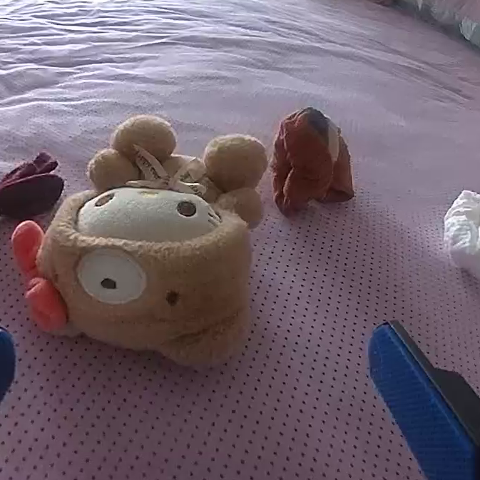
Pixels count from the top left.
**Question:** Let me know whether the plush toy exceeds 18 centimetres in width. (Y/N)
**Answer:** N

**Question:** Work out how far the plush toy at (144,259) is from the bed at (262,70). Answer in a sentence.
**Answer:** A straight line from the plush toy to the bed would be 40.2 centimetres long.

**Question:** Where along the depth axis is the plush toy, counting from the camera? Answer in a sentence.
**Answer:** The distance from the camera to the plush toy is 15.1 centimetres.

**Question:** If I'm looking through this camera, how far away is the bed? Answer in a sentence.
**Answer:** The photo places the bed at a depth of 49.8 centimetres.

